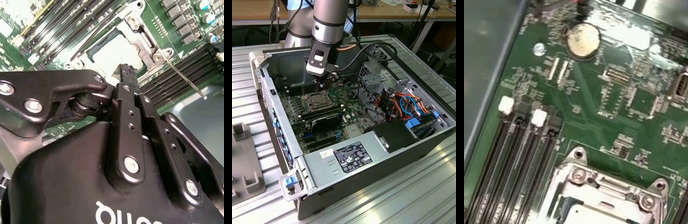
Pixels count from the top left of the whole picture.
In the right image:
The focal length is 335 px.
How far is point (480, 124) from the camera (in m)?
0.209
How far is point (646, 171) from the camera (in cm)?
21.3
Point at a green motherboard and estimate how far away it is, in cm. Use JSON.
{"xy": [652, 101], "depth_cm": 21.1}
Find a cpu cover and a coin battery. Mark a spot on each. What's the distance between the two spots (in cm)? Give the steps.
Cpu cover: pixel (612, 181), depth: about 20.7 cm
Coin battery: pixel (582, 40), depth: about 20.3 cm
Difference in the image plane: about 8.8 cm
Depth difference = 20.7 - 20.3 = 0.4 cm
Distance = sqrt(difference in the image plane^2 + depth difference^2) = sqrt(8.8^2 + 0.4^2) = 8.8 cm
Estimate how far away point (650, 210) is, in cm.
20.8
